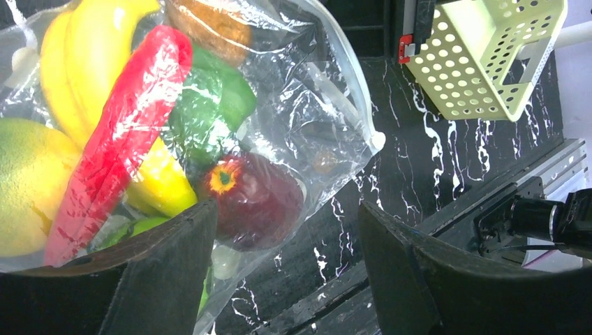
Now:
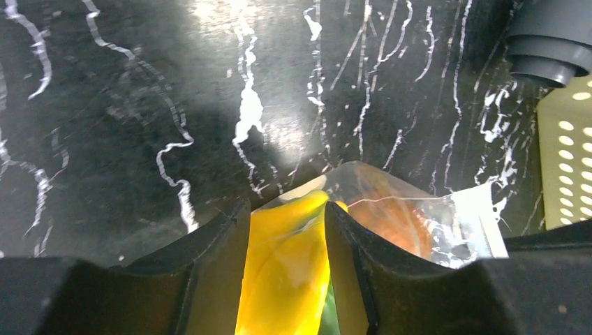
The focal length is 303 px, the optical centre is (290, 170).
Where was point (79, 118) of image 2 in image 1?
out of view
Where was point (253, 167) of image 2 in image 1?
out of view
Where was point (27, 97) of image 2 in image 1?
out of view
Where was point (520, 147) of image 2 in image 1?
out of view
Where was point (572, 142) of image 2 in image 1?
out of view
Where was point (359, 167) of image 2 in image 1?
out of view
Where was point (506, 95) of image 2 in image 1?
out of view
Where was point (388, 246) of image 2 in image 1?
on the gripper
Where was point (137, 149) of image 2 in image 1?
out of view
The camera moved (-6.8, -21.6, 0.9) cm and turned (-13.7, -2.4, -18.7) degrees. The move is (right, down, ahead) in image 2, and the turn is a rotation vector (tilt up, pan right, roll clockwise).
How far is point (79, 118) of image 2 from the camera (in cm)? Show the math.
In image 1: out of view, so can't triangulate
Depth ≈ 12.4 cm
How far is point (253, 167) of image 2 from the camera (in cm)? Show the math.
In image 1: out of view, so can't triangulate
Depth ≈ 16.3 cm
